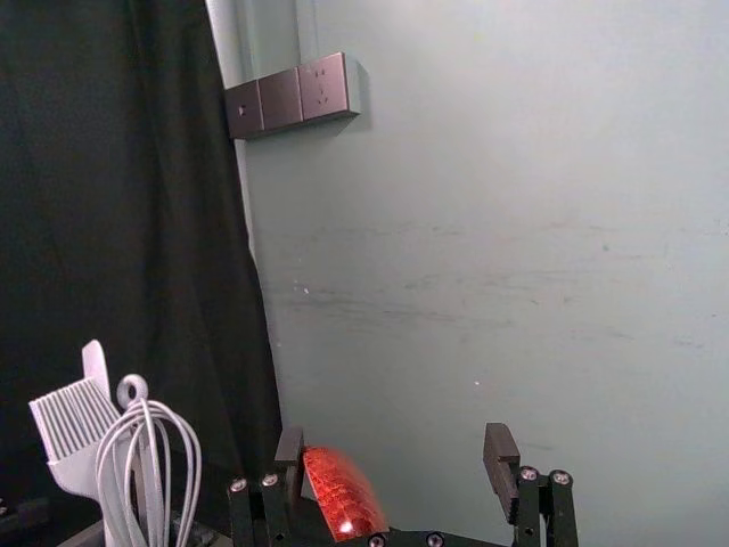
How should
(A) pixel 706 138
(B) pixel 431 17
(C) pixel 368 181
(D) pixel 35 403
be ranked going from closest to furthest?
(D) pixel 35 403 < (A) pixel 706 138 < (B) pixel 431 17 < (C) pixel 368 181

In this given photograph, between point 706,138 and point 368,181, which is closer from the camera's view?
point 706,138

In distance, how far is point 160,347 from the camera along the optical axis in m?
0.805

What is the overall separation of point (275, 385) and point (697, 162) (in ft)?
2.551

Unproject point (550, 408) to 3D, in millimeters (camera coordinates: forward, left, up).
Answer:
(646, -271, -194)

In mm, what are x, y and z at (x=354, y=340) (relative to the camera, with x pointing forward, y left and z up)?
(805, 16, -118)

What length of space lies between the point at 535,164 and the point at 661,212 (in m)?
0.160

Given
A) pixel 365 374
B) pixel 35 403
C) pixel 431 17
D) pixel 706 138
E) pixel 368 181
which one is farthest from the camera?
pixel 365 374

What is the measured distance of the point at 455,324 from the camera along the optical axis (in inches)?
27.58

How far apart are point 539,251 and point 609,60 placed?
0.807 ft

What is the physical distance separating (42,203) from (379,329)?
556 mm

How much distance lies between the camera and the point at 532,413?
660 mm

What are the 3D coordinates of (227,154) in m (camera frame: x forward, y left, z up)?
(0.828, 0.252, 0.222)

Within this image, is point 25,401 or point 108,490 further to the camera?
point 25,401

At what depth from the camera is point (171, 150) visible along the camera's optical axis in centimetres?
78.0

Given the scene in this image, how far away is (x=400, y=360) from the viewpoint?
764 mm

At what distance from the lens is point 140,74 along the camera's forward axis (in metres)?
0.738

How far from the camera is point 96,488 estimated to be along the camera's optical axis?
0.212 meters

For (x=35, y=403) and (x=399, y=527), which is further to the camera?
(x=399, y=527)

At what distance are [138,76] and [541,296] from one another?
28.56 inches

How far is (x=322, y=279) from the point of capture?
0.820 m

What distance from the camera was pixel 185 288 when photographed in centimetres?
81.9

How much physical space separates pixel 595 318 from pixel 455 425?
0.281 metres
